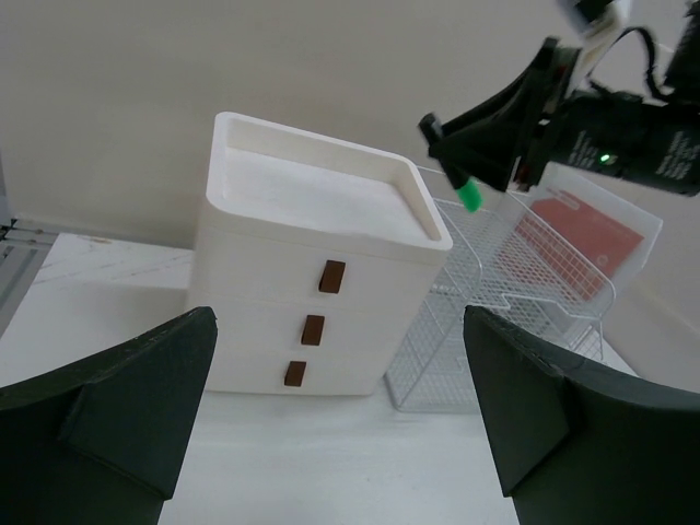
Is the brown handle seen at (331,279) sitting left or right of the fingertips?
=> Left.
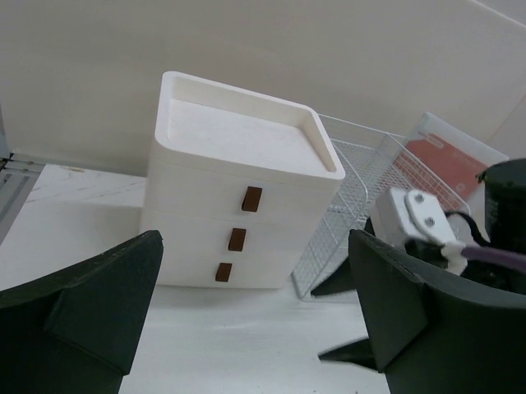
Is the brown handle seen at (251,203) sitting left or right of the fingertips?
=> Left.
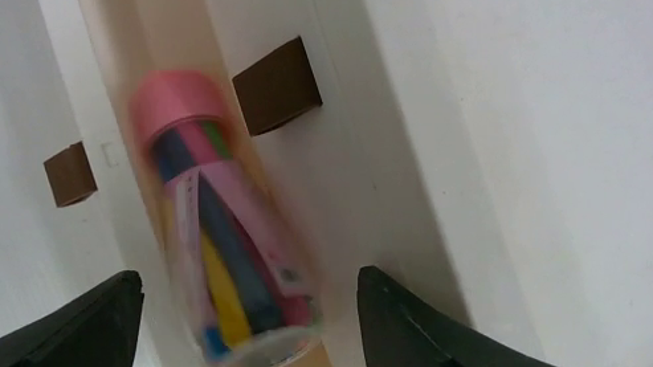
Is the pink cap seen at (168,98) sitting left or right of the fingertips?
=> Left.
